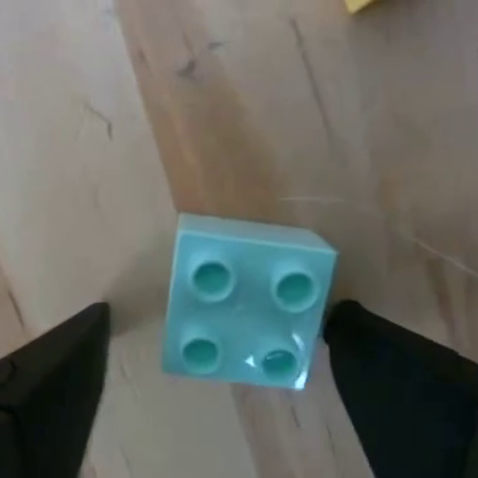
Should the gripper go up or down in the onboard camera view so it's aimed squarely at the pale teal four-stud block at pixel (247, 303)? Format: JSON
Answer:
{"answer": "up"}
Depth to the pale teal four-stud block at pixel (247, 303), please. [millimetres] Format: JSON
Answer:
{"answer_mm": 80}
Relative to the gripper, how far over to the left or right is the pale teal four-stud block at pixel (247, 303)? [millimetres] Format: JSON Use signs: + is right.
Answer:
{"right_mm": 2}
